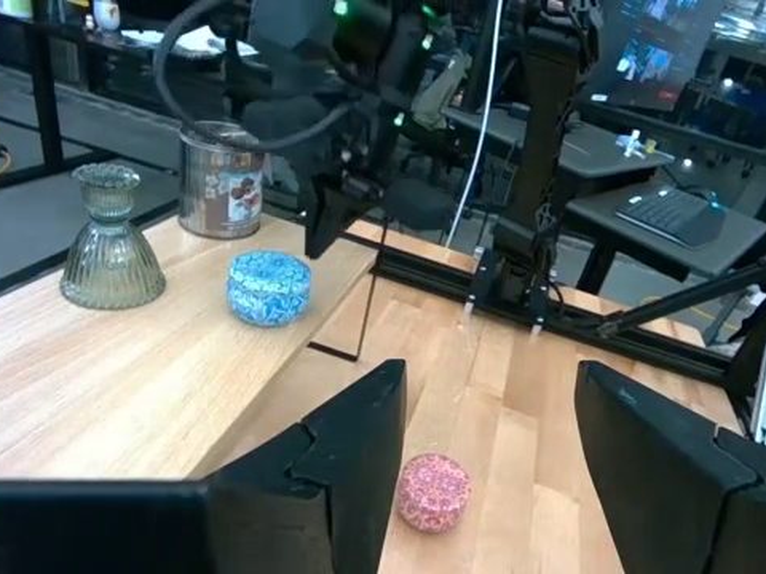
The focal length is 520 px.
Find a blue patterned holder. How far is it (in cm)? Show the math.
Pixel: (268, 273)
Endpoints: (227, 288), (308, 288)
Span in pixels = 308 - 227 = 81 px
True span ≈ 5.9 cm
Distance from the camera = focal length * true span / span in pixels = 520 * 5.9 / 81 = 37.9 cm
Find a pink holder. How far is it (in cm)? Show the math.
Pixel: (434, 488)
Endpoints: (420, 530), (444, 457)
Span in pixels = sqrt((444 - 420)^2 + (530 - 457)^2) = 77 px
True span ≈ 6.4 cm
Distance from the camera = focal length * true span / span in pixels = 520 * 6.4 / 77 = 43.2 cm
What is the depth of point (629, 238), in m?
1.11
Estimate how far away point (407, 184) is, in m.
0.38
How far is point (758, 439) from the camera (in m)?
0.68
